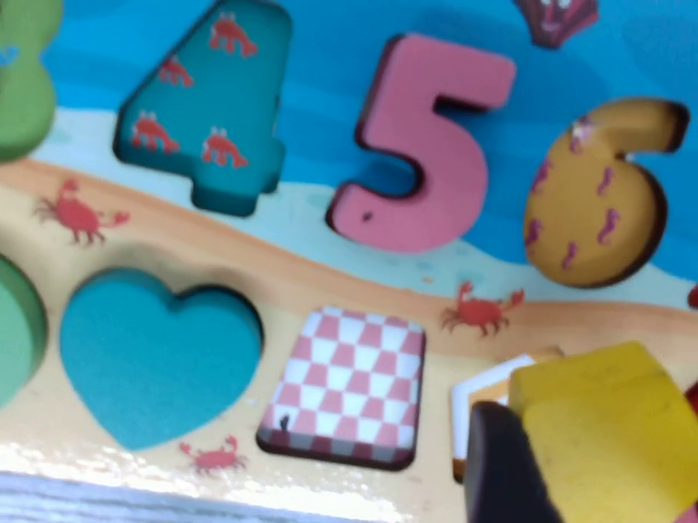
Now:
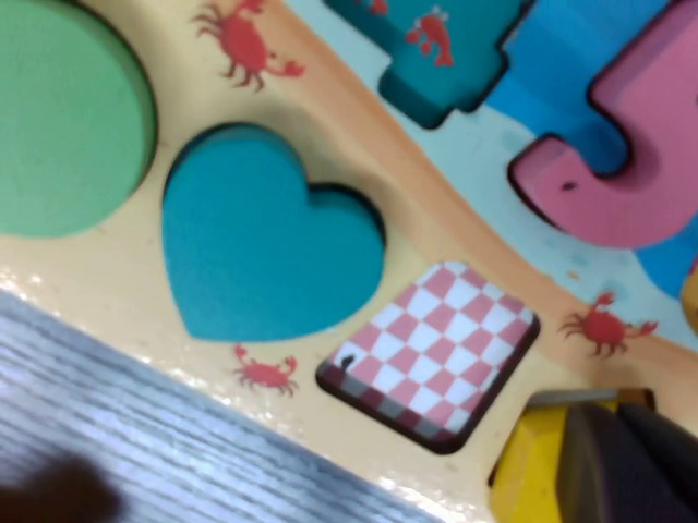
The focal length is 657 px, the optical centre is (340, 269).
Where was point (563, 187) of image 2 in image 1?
[363, 219]
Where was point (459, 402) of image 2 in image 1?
[399, 420]
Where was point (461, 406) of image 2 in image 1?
[402, 423]
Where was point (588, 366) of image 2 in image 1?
[484, 347]
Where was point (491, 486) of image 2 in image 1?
[461, 482]
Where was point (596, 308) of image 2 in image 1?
[462, 299]
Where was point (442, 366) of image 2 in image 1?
[367, 395]
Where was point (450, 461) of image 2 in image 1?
[411, 474]
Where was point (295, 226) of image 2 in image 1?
[170, 333]
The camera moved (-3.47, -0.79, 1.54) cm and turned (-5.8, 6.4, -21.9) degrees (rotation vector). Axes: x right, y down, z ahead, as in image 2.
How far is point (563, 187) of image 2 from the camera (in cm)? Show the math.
In image 1: (363, 219)
Lens distortion: small
With the camera's turn undone = (363, 219) rotated by (5.8, -6.4, 21.9) degrees = (321, 151)
Disparity in x = 321 - 563 = -242 px
Pixels from centre = 321 - 340 = -19 px
Depth = (focal length · move right - pixels from centre · move ahead) / disparity = (657 · (-3.47) - (-19) · 1.54) / (-242) = (-2279.79 - (-29.26)) / (-242) = -2250.53 / (-242) = 9.3 cm
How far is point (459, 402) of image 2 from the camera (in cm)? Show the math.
In image 1: (399, 420)
Lens distortion: small
With the camera's turn undone = (399, 420) rotated by (5.8, -6.4, 21.9) degrees = (280, 350)
Disparity in x = 280 - 459 = -179 px
Pixels from centre = 280 - 340 = -60 px
Depth = (focal length · move right - pixels from centre · move ahead) / disparity = (657 · (-3.47) - (-60) · 1.54) / (-179) = (-2279.79 - (-92.4)) / (-179) = -2187.39 / (-179) = 12.2 cm
